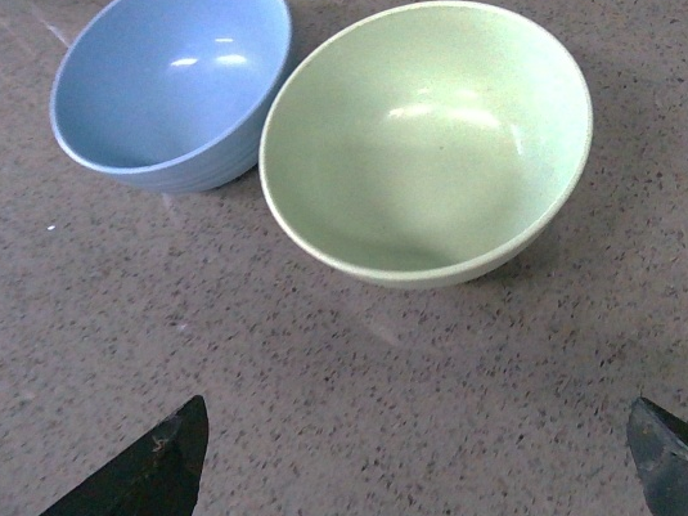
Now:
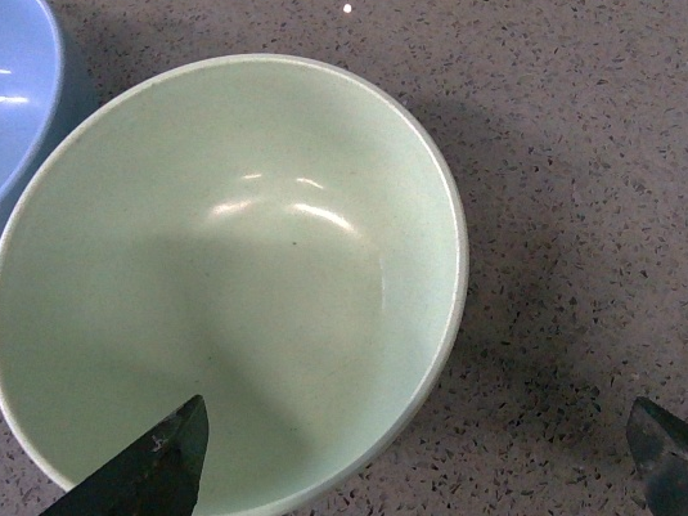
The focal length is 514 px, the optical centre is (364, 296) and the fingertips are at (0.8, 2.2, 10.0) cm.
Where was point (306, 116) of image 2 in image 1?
[463, 44]
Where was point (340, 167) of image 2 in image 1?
[488, 82]
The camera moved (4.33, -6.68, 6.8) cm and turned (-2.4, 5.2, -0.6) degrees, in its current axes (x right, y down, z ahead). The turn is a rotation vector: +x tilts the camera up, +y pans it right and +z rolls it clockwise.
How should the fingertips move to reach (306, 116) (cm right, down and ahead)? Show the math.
Same point in image 1: (463, 44)
Lens distortion: small
Corrected for the turn = (463, 44) rotated by (2.4, -5.2, 0.6) degrees = (420, 21)
Shift in x = 420 - 306 = 114 px
Pixels from centre = 420 - 364 = 56 px
Depth = (focal length · move right - pixels from centre · move ahead) / shift = (514 · 4.33 - 56 · 6.8) / 114 = (2225.62 - 380.8) / 114 = 1844.82 / 114 = 16.2 cm
Right of the camera = (x - centre x) · depth / focal length = (306 - 364) · 16.2 / 514 = -1.8 cm
Down from the camera = (y - centre y) · depth / focal length = (116 - 296) · 16.2 / 514 = -5.7 cm
Offset = (right, down, depth) - fingertips = (-1.8, -5.7, 16.2) - (0.8, 2.2, 10.0) = (-2.6, -7.9, 6.2) cm
Is that point where the fingertips would close? no
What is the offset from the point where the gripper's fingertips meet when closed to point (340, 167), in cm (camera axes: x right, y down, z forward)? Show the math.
Same point in image 1: (488, 82)
Lens distortion: small
Corrected for the turn = (488, 82) rotated by (2.4, -5.2, 0.6) degrees = (444, 61)
Shift in y = 61 - 167 = -106 px
Pixels from centre = 61 - 296 = -235 px
Depth = (focal length · move down - pixels from centre · move ahead) / shift = (514 · (-6.68) - (-235) · 6.8) / (-106) = (-3433.52 - (-1598)) / (-106) = -1835.52 / (-106) = 17.3 cm
Right of the camera = (x - centre x) · depth / focal length = (340 - 364) · 17.3 / 514 = -0.8 cm
Down from the camera = (y - centre y) · depth / focal length = (167 - 296) · 17.3 / 514 = -4.3 cm
Offset = (right, down, depth) - fingertips = (-0.8, -4.3, 17.3) - (0.8, 2.2, 10.0) = (-1.6, -6.5, 7.3) cm
Is that point where the fingertips would close? no
